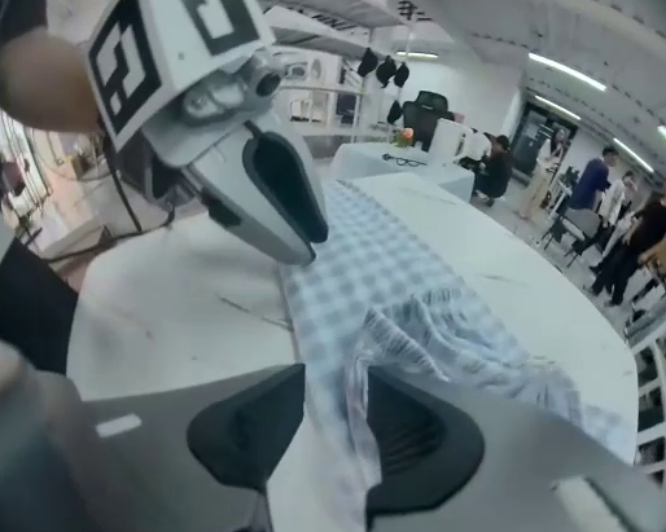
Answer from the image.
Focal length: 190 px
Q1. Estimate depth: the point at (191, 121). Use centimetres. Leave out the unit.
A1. 6.9

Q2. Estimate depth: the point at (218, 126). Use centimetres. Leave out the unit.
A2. 8.3

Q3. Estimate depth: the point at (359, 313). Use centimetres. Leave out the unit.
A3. 17.0

